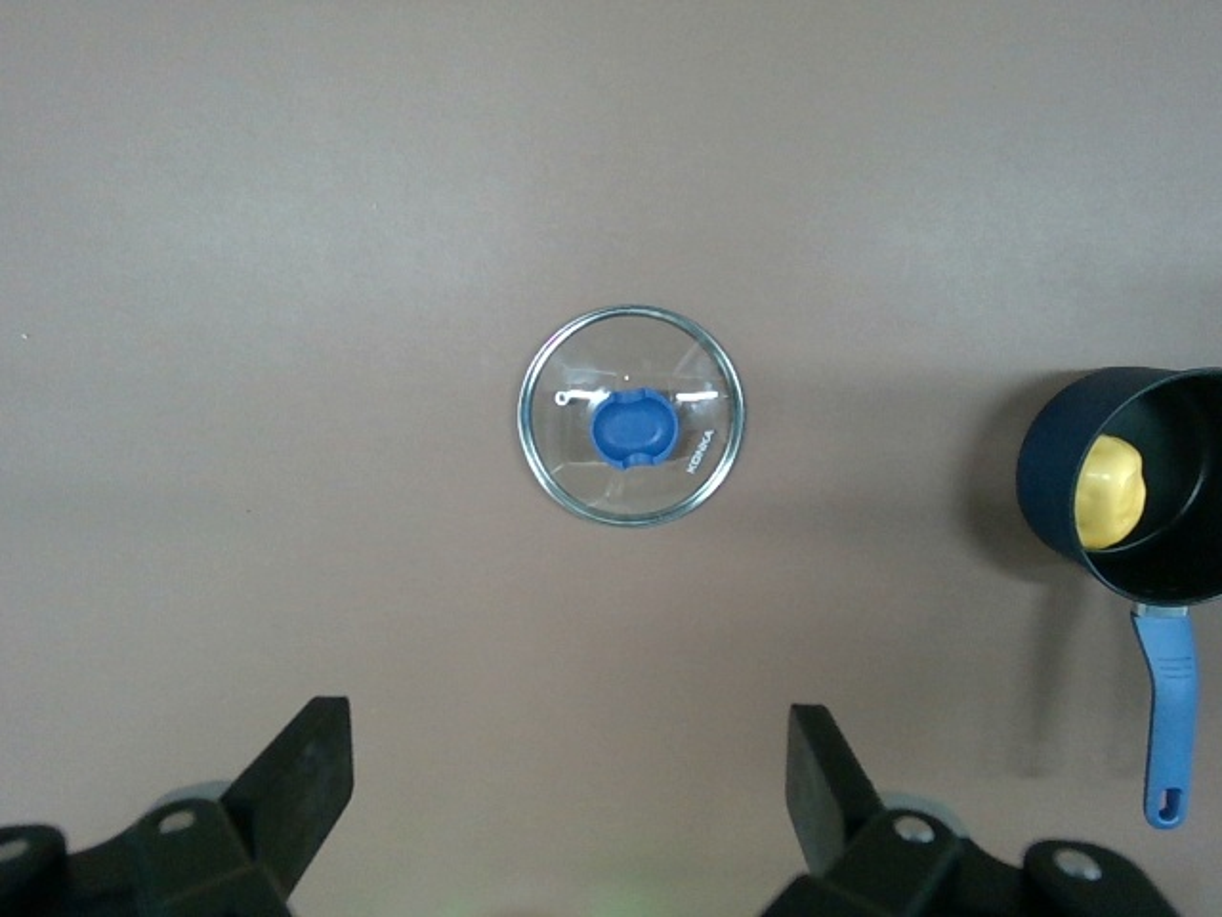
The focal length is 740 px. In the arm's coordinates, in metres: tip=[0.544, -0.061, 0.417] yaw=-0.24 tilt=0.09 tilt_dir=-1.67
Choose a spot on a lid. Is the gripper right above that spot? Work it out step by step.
Lid: pixel (631, 409)
Spot straight below the gripper: (597, 452)
Gap right in the image ≈ 0.024 m
Gap up in the image ≈ 0.039 m
Image right, in the arm's axes = (cos(yaw), sin(yaw)) = (cos(-0.24), sin(-0.24)) = (0.971, -0.238)
Image up, in the arm's axes = (-sin(yaw), cos(yaw)) = (0.238, 0.971)
Move = gap right × image right + gap up × image up = 0.024 × (0.971, -0.238) + 0.039 × (0.238, 0.971) = (0.033, 0.032) m
New position = tip + move = (0.544, -0.061) + (0.033, 0.032) = (0.577, -0.029) m
Length of the move = √(0.033² + 0.032²) = 0.046 m
Lined up (within 0.02 m)? 0.046 ≥ 0.02, so no
